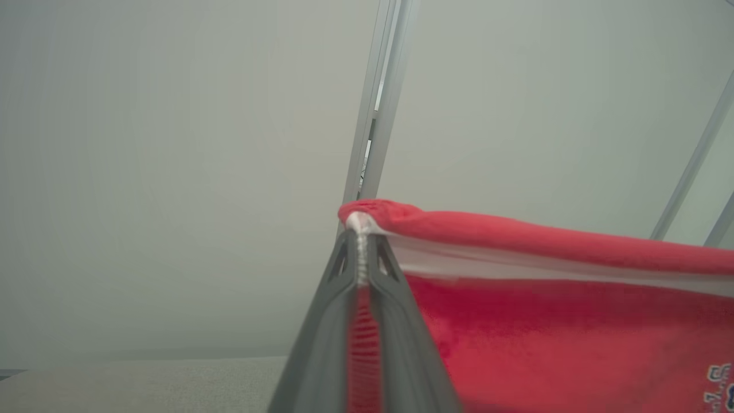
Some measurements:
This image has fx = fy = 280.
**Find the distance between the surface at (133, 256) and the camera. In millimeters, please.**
534 millimeters

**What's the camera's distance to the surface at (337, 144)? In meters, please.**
0.560 meters

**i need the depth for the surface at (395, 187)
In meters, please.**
0.604 meters

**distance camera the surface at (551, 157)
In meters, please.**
0.647 meters

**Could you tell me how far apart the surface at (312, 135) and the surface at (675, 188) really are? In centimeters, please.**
102.1 centimeters

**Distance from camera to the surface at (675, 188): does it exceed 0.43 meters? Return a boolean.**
True

